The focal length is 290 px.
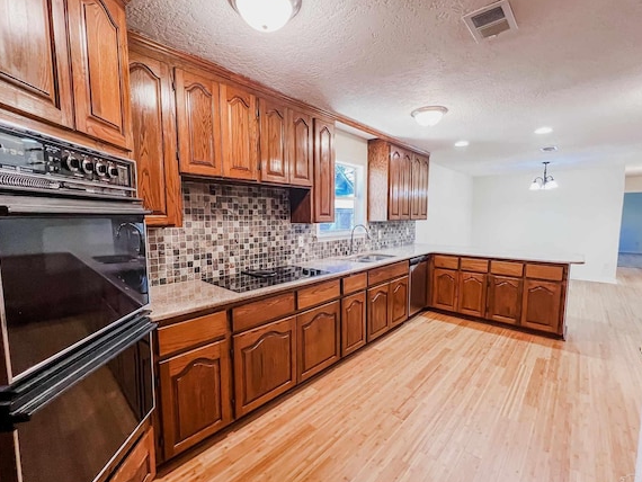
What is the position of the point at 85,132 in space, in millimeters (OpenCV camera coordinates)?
(-881, -405, 1097)

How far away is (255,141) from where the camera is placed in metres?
2.17

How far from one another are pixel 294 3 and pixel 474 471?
8.21 ft

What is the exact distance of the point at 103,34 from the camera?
119 cm

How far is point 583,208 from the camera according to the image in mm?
6080

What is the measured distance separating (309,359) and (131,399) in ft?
4.30

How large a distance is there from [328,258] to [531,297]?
2340mm

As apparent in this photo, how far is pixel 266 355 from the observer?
1983mm

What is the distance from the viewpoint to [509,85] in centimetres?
218

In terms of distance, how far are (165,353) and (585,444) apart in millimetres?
2481

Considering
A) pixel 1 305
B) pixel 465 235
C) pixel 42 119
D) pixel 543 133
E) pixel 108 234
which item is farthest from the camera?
pixel 465 235

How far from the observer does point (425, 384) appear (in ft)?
7.85

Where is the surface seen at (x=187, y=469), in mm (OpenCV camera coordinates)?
(-733, 1252, 1608)

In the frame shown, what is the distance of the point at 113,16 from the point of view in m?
1.25

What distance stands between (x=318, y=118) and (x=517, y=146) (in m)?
3.14

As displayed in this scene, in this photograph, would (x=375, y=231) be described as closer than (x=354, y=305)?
No

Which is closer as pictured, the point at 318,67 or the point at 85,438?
the point at 85,438

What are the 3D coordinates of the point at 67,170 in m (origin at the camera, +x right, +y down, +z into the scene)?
(-0.83, -0.23, 0.96)

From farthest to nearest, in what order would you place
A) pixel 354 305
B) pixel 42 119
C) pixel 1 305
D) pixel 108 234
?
pixel 354 305, pixel 108 234, pixel 42 119, pixel 1 305

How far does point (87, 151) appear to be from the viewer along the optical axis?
1.05 metres

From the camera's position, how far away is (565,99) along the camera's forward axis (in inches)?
95.7

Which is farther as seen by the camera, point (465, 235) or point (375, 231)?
point (465, 235)

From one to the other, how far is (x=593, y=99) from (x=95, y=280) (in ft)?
11.8
